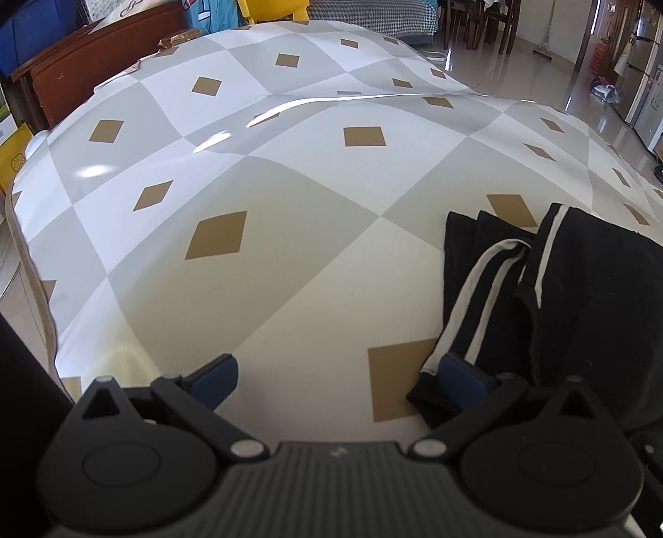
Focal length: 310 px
1. Does the point at column 94, row 349 fall at a range of less than 3 inches from the camera?
no
2. Let me know the depth of the point at column 223, row 426. (in inches)
around 2.7 inches
3. Does the camera see the point at column 434, row 365 at a greater distance than the point at column 550, row 111?
no
4. How far are the point at column 305, row 418 and the point at column 528, row 367 from each other? (in inches)
around 5.2 inches
